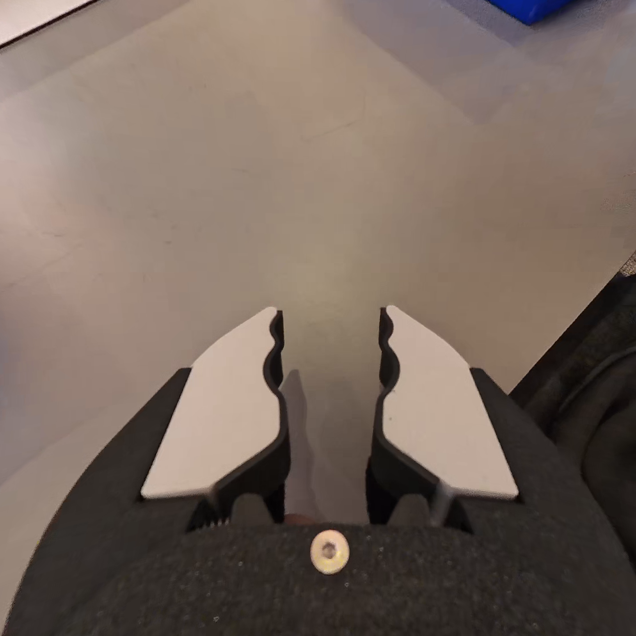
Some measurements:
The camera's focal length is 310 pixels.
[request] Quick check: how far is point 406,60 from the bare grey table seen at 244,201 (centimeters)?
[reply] 18.2 centimeters or so.
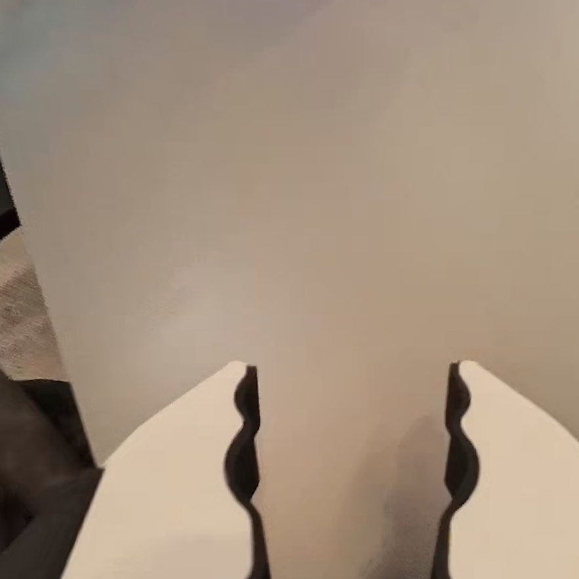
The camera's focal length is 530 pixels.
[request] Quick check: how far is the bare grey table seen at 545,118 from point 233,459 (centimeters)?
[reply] 19.6 centimeters or so.
